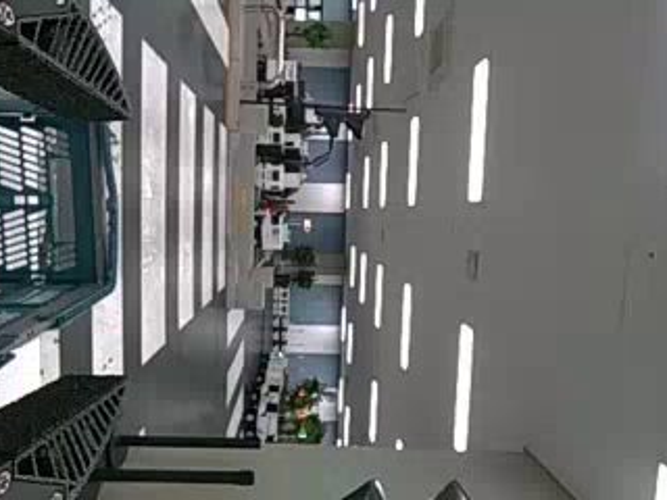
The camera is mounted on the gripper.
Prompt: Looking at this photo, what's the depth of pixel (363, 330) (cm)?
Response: Pixel (363, 330) sits about 1059.1 cm away.

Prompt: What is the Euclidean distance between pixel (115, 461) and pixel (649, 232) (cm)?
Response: I get 307.5 cm.

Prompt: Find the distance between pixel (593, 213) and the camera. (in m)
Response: I'd say 2.571 m.

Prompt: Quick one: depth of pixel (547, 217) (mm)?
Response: The camera is 3044 mm from pixel (547, 217).

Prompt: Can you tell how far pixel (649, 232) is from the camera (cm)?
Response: I'd say 216.7 cm.

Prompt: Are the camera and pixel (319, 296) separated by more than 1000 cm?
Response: yes

